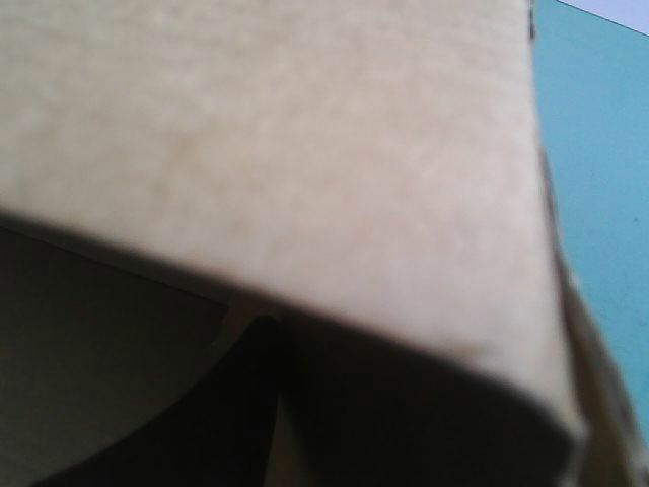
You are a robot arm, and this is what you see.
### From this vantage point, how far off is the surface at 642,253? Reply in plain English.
Around 28.7 cm.

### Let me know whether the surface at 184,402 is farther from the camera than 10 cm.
No

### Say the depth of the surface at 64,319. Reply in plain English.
21.4 cm, roughly.

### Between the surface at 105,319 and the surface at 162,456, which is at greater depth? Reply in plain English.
The surface at 105,319 is more distant.

